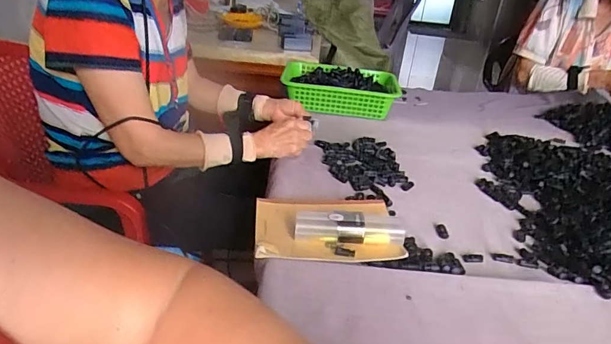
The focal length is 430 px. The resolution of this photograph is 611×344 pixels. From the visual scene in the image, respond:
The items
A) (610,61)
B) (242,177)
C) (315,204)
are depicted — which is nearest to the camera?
(315,204)

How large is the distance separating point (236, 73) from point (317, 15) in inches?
26.62

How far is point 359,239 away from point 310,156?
12.23 inches

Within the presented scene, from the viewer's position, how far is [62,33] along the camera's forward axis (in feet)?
2.213

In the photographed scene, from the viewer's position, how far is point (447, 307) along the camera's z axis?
516 millimetres

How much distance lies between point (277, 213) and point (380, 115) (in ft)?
1.703

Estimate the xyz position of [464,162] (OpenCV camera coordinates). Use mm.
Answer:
(347, -20, 934)

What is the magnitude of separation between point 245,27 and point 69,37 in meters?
1.536

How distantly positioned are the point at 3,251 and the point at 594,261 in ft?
2.281

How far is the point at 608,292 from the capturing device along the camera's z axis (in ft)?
1.871

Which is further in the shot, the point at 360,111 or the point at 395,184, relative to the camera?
the point at 360,111

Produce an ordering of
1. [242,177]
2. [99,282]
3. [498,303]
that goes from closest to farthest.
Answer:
1. [99,282]
2. [498,303]
3. [242,177]

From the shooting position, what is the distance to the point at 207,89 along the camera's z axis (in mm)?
1031

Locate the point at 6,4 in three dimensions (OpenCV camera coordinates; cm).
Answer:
(-90.1, -50.4, 129.3)

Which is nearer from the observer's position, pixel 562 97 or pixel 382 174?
pixel 382 174

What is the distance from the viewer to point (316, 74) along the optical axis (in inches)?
46.33

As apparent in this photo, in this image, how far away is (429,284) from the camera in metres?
0.549

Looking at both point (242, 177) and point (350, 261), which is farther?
point (242, 177)

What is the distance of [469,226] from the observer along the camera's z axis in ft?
2.363

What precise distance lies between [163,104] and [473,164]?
2.155 ft

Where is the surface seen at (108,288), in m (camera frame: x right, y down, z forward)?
(-0.119, 0.070, 0.259)

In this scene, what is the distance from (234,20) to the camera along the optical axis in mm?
2144

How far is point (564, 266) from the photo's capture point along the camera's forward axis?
619 millimetres
